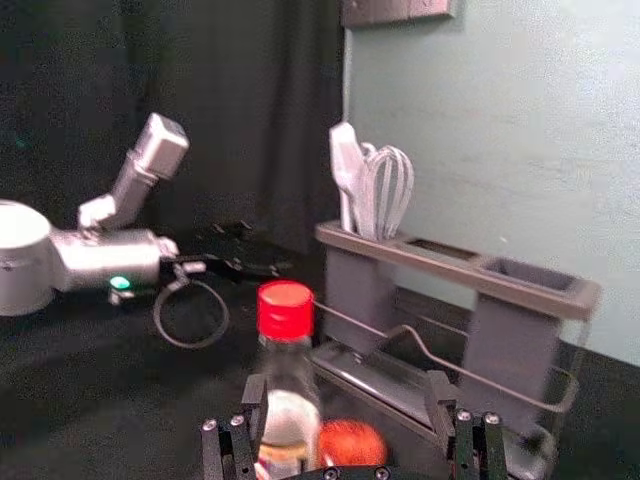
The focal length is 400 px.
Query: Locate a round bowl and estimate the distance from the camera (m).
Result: can't see any round bowl
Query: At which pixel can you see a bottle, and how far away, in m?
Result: (287, 381), 0.21m
